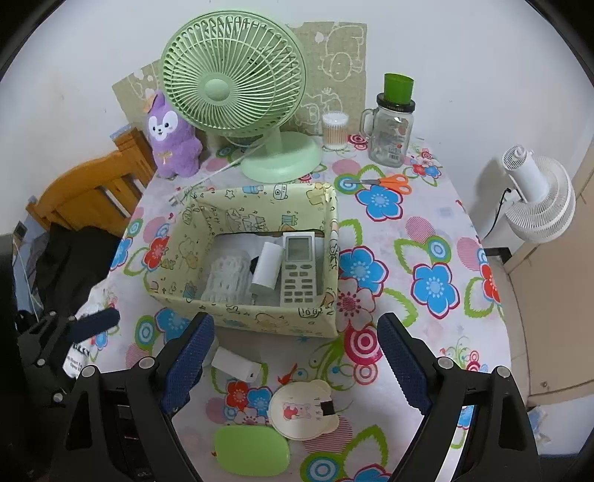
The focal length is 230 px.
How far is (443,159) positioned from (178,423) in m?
0.85

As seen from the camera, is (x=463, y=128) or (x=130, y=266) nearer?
(x=130, y=266)

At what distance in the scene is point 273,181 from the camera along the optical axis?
0.42 meters

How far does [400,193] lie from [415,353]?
36.4 centimetres

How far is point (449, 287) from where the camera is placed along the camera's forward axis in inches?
10.79

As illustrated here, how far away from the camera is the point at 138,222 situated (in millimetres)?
421

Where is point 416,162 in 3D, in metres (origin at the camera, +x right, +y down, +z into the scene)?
(0.263, -0.198, 0.418)

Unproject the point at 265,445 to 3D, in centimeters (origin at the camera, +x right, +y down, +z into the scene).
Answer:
(-3.5, 22.3, 19.5)

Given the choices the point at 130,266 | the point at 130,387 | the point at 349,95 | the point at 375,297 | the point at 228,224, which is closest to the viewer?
the point at 130,387

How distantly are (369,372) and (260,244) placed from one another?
233 millimetres

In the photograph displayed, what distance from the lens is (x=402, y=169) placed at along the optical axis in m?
0.41

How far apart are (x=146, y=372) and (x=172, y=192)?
0.49m

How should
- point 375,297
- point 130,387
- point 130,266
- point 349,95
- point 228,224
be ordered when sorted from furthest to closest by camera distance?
point 349,95
point 130,266
point 228,224
point 375,297
point 130,387

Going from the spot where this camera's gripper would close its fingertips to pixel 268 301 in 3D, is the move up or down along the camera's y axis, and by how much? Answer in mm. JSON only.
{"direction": "down", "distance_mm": 25}

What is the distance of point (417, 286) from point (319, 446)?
9.66 inches

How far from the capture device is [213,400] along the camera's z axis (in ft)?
0.77

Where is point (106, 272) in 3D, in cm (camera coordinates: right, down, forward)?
(-71.5, 7.0, 64.8)

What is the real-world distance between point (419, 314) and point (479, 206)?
0.75 metres

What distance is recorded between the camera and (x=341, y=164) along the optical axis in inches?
16.93

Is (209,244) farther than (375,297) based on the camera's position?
Yes

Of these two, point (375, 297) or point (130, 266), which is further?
point (130, 266)

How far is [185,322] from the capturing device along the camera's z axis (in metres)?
0.29

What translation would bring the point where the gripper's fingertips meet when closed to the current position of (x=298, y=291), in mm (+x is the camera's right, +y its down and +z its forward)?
(3, 9, 142)

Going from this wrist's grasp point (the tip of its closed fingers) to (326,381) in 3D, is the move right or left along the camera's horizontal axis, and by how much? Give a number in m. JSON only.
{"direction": "right", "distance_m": 0.035}

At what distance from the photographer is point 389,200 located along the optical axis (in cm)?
36.7

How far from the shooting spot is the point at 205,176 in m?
0.47

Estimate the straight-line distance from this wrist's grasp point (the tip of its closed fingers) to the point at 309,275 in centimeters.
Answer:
15.4
